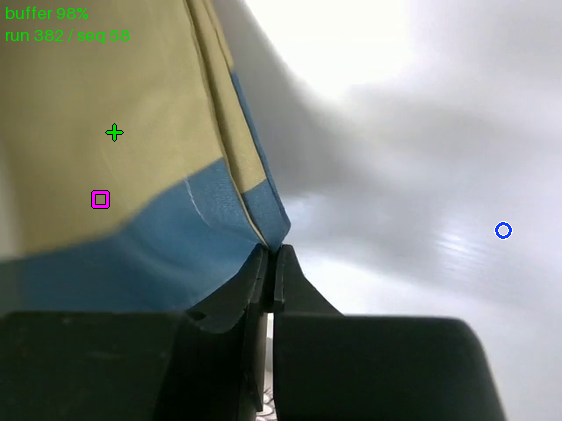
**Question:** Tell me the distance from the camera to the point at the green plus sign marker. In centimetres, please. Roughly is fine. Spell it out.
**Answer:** Twenty centimetres

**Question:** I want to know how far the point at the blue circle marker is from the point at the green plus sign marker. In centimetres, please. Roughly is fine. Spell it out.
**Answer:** Twenty-three centimetres

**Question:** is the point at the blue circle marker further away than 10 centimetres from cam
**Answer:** Yep

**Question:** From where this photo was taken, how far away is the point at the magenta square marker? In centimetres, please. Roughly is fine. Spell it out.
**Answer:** Twenty-three centimetres

